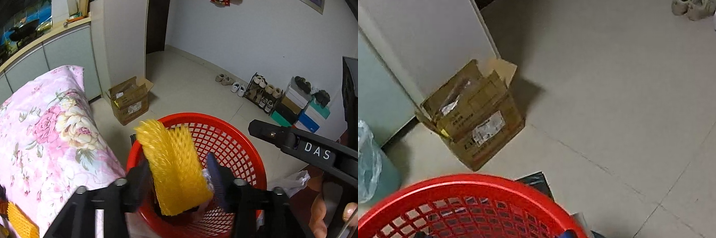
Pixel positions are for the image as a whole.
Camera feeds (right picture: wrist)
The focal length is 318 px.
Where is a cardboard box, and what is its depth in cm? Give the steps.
Position in the image: (477, 123)
Endpoints: (444, 142), (513, 79)
Size in pixels = √((513 - 444)² + (142 - 79)²) = 93 px
Actual size ≈ 30.5 cm
Depth = focal length × actual size / size in pixels = 318 × 30.5 / 93 = 104.3 cm
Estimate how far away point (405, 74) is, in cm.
100.1
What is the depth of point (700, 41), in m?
1.084
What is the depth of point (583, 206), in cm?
89.5
